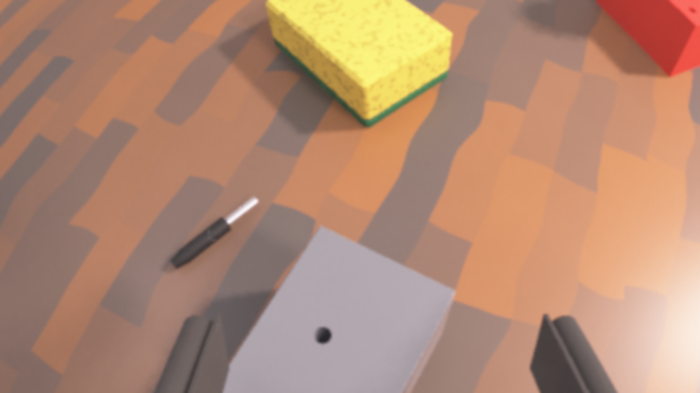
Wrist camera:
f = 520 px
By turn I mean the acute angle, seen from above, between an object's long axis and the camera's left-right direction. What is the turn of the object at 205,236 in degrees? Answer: 41°
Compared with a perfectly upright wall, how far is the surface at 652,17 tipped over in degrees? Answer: 0°
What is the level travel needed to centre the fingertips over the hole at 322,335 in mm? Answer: 21 millimeters
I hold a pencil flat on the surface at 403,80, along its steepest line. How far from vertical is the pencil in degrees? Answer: 0°
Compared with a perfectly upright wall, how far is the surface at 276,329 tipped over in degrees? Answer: 90°
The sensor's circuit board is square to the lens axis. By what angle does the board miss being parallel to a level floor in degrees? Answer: 31°
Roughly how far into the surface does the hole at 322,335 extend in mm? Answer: 10 millimeters
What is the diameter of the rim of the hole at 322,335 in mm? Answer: 6 millimeters
